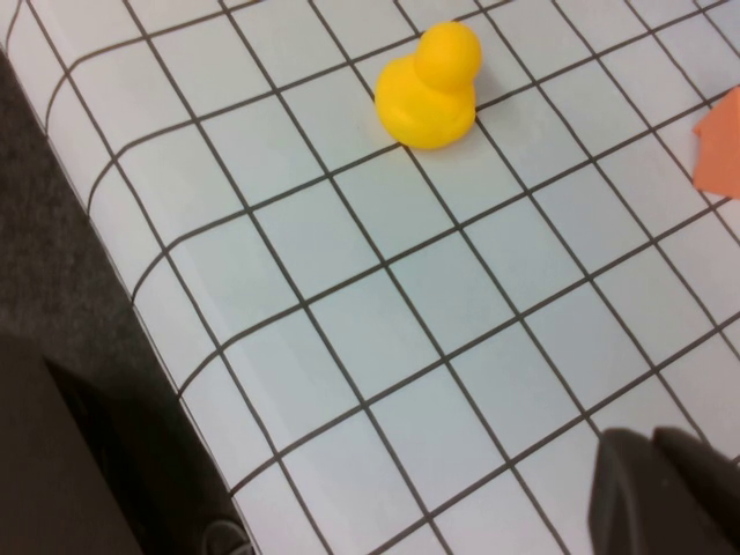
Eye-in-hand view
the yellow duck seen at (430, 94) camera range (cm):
30.6
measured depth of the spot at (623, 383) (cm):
28.7
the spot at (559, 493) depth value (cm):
26.9
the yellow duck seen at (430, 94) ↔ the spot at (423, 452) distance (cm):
15.3
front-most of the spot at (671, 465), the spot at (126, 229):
spot at (671, 465)
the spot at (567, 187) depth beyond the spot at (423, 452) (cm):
5.3
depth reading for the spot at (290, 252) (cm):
29.2
